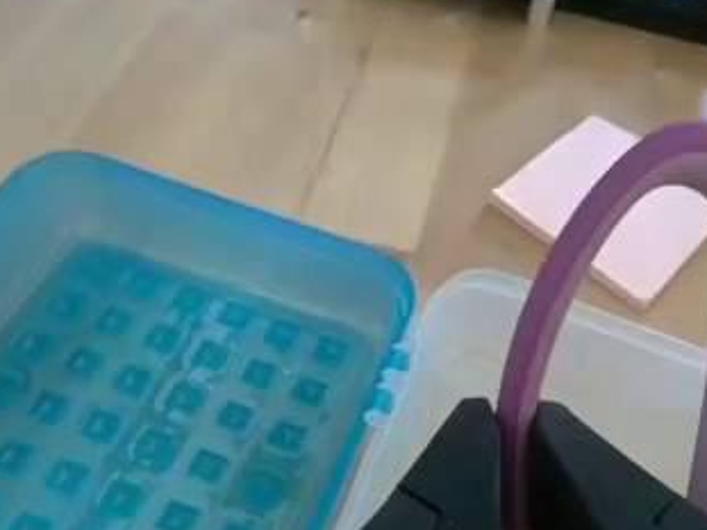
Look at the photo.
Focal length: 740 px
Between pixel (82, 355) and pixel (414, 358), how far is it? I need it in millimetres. About 104 millimetres
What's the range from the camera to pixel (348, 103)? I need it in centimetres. About 32.9 centimetres
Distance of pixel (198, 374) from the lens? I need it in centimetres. About 23.7 centimetres
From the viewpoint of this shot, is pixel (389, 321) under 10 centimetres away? Nope
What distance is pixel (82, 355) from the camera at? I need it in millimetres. About 239 millimetres
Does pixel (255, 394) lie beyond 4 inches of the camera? Yep
